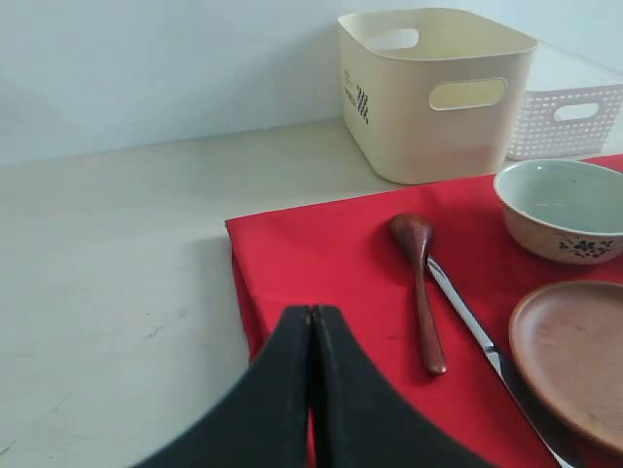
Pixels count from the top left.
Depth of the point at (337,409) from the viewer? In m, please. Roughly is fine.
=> Approximately 0.07 metres.
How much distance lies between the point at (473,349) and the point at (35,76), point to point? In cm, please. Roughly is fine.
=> Best guess: 56 centimetres.
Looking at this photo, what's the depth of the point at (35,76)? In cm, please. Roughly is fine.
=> 57 centimetres, roughly.
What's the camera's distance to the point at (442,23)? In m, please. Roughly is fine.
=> I'd estimate 0.67 metres.
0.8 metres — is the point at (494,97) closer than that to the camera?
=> yes
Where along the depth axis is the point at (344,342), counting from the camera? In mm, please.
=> The depth is 95 millimetres.
